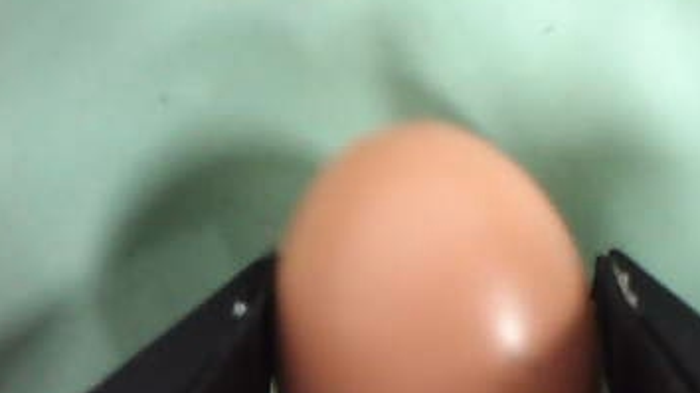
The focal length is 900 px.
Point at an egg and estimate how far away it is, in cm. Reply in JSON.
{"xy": [437, 348], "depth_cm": 9.7}
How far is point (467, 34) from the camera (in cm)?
14.3
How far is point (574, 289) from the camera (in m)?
0.108
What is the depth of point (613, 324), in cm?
11.2
